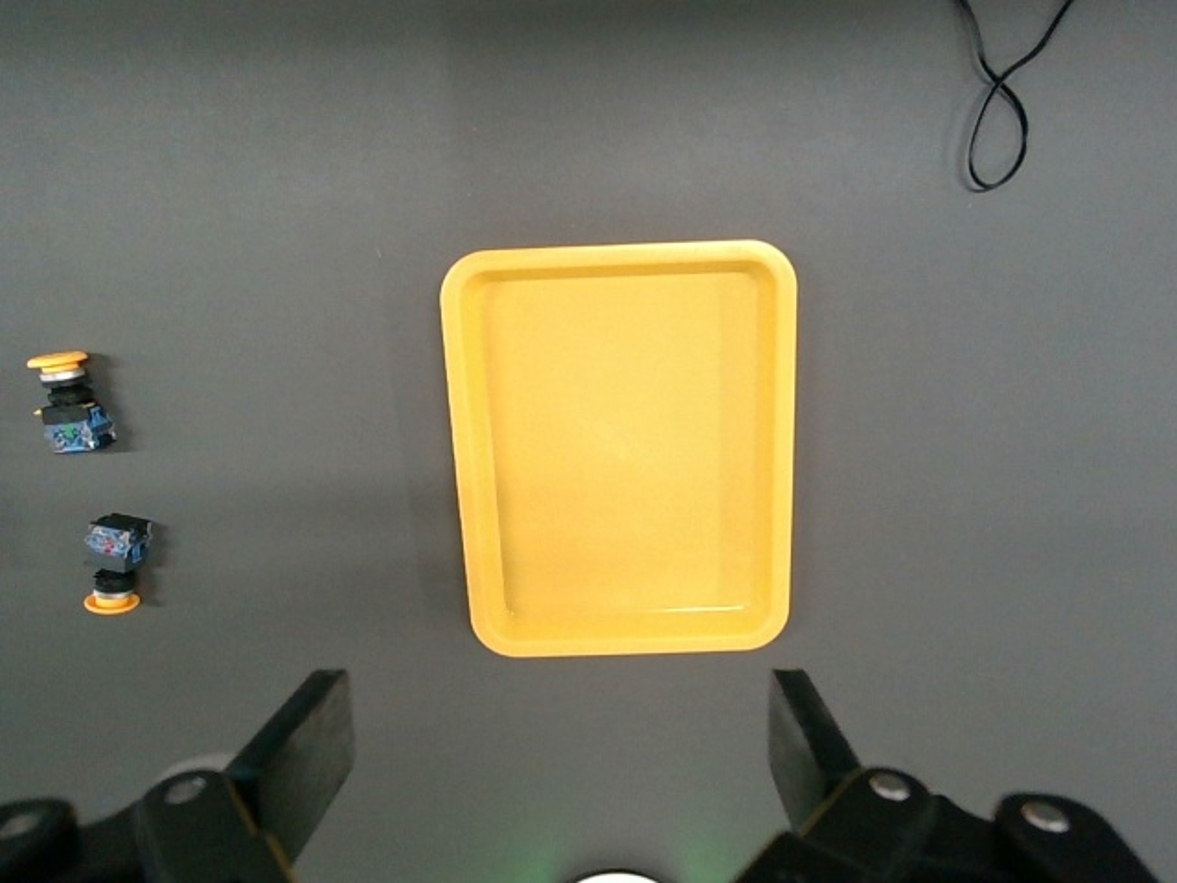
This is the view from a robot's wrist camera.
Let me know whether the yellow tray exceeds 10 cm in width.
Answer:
Yes.
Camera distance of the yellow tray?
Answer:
56.8 cm.
